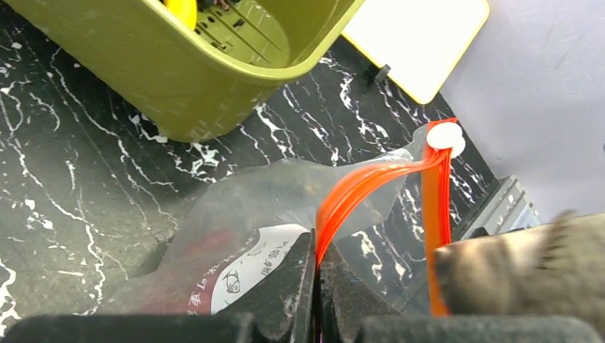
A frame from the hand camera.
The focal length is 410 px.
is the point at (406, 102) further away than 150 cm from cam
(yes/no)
no
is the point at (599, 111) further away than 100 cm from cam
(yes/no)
no
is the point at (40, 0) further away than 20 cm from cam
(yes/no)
yes
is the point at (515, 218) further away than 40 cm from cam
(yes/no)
yes
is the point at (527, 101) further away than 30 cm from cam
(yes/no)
yes
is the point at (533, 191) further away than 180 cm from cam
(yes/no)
no
